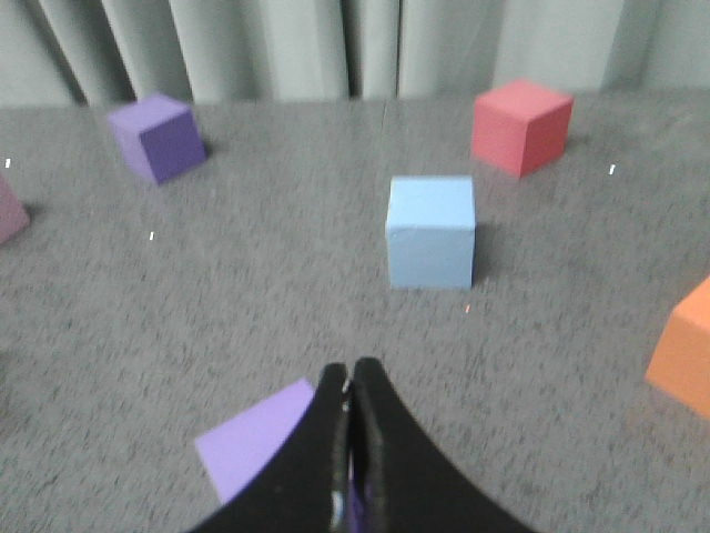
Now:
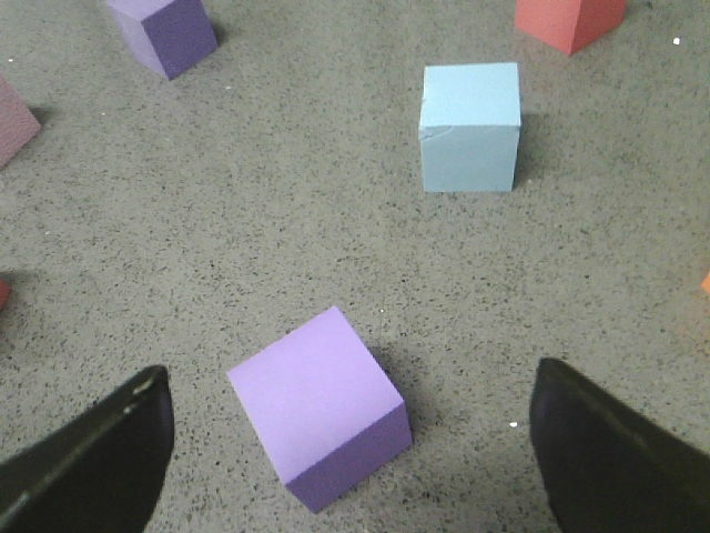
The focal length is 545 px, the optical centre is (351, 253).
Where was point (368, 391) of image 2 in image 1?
hidden
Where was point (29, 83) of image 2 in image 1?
[24, 183]
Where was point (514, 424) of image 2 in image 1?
hidden
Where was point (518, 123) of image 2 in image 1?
[473, 229]
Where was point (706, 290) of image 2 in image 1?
[650, 379]
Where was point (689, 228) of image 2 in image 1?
[632, 324]
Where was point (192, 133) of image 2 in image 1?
[176, 231]
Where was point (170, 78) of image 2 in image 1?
[159, 183]
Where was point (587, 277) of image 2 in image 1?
[541, 366]
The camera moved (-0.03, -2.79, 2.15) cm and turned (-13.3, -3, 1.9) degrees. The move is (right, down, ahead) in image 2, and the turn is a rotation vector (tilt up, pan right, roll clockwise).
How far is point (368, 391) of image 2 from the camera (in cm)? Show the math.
In image 1: hidden, so can't triangulate
Estimated depth ~ 24.3 cm
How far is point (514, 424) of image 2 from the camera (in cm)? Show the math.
In image 1: hidden, so can't triangulate
Estimated depth ~ 28.3 cm
